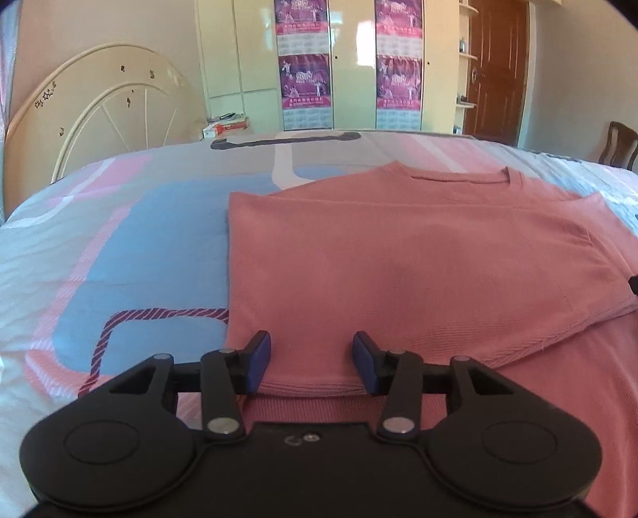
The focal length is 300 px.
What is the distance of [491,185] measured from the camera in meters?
0.332

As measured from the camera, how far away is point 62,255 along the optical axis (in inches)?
9.81

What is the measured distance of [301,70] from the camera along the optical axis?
2.004 meters

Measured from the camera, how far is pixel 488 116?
2.635m

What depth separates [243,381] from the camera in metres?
0.103

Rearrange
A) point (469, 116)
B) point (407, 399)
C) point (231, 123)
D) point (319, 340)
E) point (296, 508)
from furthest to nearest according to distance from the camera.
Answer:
1. point (469, 116)
2. point (231, 123)
3. point (319, 340)
4. point (407, 399)
5. point (296, 508)

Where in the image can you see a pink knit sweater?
(399, 255)

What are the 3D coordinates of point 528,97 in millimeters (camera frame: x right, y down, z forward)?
(2565, -2081, 2378)

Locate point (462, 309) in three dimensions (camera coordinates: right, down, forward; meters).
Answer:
(0.097, 0.026, 0.176)

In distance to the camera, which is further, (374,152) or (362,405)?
(374,152)

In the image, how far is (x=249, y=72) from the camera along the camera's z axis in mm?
1978

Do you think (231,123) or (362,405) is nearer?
(362,405)

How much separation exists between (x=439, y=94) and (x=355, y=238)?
8.867 ft

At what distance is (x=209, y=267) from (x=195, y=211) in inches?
4.04

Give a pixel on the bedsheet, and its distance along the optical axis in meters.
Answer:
(120, 255), 0.243 meters

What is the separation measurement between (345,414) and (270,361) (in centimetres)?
4.8

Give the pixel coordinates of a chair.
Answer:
[618,148]

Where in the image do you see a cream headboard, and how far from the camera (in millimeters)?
(100, 116), 797 millimeters

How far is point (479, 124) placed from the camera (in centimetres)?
270.1

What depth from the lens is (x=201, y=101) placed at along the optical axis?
196.0 centimetres

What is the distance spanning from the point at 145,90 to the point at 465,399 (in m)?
1.654

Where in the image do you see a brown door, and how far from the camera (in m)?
(499, 72), 2.268 m
